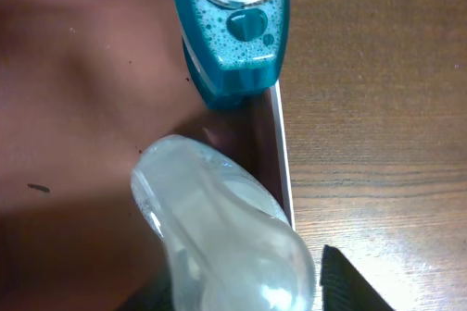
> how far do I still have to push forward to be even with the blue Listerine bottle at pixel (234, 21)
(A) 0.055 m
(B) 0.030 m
(B) 0.030 m
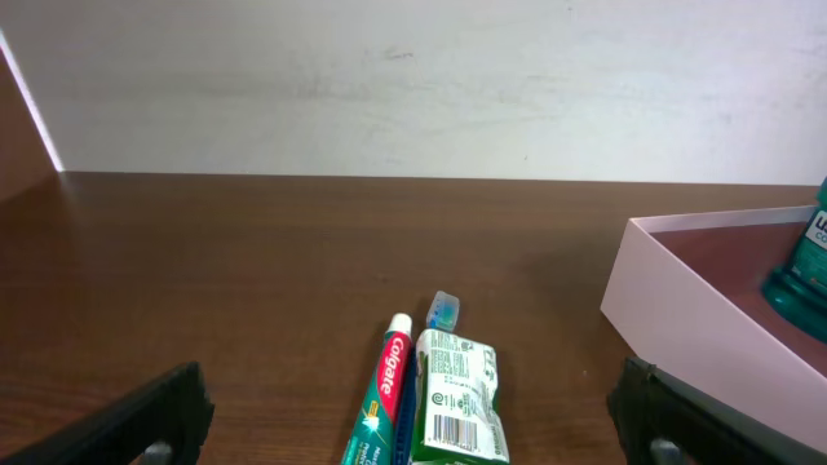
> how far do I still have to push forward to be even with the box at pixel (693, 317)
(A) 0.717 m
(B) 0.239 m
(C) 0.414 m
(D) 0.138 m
(D) 0.138 m
